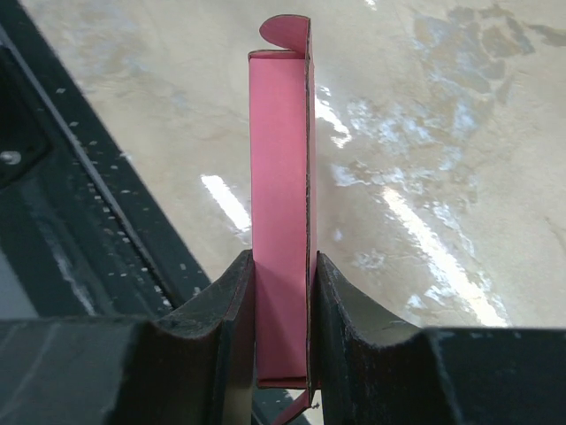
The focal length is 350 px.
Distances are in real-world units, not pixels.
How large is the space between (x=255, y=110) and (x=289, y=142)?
0.02m

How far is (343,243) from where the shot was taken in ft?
0.91

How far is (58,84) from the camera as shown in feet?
1.10

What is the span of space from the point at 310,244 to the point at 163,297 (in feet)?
0.71

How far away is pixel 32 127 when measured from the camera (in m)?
0.33

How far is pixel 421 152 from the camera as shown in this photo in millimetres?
270

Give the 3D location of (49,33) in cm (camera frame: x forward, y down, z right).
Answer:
(34.2, -18.4, -24.0)

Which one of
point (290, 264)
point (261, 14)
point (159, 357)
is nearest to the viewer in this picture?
point (159, 357)

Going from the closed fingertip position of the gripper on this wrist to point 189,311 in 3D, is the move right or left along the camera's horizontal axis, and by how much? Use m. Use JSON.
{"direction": "left", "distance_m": 0.023}

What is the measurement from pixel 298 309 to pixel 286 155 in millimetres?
57

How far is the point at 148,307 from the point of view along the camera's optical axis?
0.983ft

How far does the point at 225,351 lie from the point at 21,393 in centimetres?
4.1

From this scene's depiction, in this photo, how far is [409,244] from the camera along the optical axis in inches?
10.53

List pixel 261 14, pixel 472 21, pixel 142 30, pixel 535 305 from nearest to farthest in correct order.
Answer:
pixel 535 305
pixel 472 21
pixel 261 14
pixel 142 30

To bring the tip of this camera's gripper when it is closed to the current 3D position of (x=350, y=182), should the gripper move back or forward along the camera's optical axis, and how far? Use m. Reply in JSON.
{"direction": "forward", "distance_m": 0.129}

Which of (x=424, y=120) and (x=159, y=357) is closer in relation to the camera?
(x=159, y=357)

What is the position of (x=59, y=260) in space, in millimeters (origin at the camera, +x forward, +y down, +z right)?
(314, 39, -210)

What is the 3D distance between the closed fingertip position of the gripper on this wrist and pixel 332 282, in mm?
46

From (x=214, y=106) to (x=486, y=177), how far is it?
0.23m

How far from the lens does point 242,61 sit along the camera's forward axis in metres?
0.30

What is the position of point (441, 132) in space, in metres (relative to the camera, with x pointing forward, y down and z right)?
(0.269, -0.066, 0.118)

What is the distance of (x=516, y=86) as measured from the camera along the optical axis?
0.856 ft

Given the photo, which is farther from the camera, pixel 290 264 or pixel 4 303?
pixel 4 303

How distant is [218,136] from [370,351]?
0.28 metres

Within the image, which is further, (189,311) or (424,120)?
(424,120)

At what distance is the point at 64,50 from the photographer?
1.108 feet

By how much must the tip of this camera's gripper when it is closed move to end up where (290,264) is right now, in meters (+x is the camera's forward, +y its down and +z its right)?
(-0.022, -0.001, 0.002)
